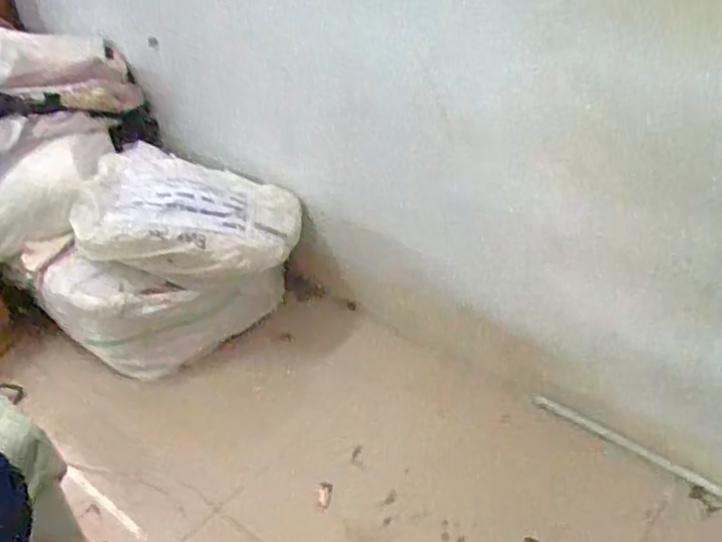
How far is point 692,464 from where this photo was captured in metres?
1.22

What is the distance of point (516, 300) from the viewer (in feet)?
4.62

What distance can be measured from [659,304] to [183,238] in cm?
84.9

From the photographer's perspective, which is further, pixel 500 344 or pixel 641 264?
pixel 500 344

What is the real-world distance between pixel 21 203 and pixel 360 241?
69.2cm

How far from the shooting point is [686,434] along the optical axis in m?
1.23

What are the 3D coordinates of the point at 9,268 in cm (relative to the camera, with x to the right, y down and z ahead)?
(-70.6, -0.5, 143.9)

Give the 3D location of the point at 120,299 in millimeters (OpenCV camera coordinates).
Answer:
(-459, 53, 1362)

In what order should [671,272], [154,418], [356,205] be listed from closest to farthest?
[671,272] → [154,418] → [356,205]

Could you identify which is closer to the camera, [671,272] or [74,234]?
[671,272]

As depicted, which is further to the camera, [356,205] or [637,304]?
[356,205]

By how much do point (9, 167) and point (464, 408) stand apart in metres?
1.03

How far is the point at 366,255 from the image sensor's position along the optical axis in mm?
1563

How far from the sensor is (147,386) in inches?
57.29

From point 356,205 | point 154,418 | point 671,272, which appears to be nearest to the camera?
point 671,272

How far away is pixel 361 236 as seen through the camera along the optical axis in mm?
1564

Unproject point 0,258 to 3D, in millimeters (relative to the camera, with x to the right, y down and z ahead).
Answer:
(-727, -26, 1441)

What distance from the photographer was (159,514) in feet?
3.90

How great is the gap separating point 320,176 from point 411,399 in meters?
0.52

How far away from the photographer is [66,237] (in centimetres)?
139.8

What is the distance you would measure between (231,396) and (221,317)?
163mm

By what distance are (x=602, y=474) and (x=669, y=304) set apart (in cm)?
32.6

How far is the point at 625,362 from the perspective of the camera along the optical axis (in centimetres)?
128.7
